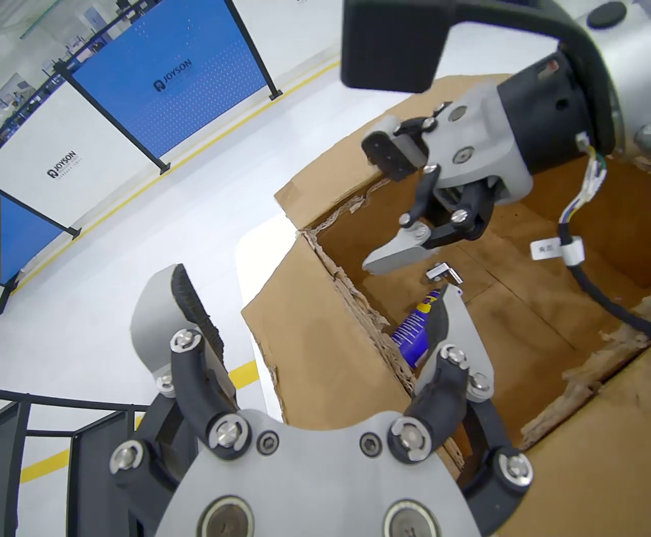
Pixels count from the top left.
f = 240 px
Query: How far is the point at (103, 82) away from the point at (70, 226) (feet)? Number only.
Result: 5.3
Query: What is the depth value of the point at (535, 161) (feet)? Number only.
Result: 0.4
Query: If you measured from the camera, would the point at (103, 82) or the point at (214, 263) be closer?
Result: point at (214, 263)
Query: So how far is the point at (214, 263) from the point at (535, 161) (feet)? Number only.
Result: 5.3
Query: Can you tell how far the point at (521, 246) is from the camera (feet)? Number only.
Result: 1.0
